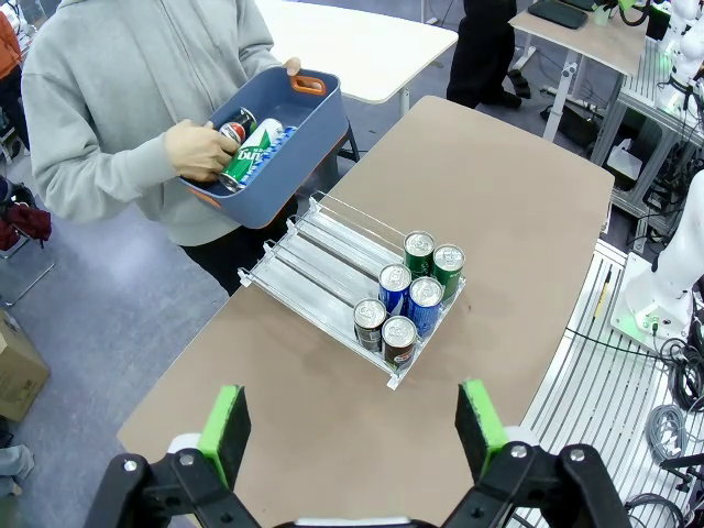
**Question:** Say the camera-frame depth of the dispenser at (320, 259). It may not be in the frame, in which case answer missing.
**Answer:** about 0.81 metres

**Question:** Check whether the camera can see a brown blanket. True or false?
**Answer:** false

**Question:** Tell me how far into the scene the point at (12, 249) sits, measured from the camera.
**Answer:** about 2.14 metres

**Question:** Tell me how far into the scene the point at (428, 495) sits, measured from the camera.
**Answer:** about 0.56 metres

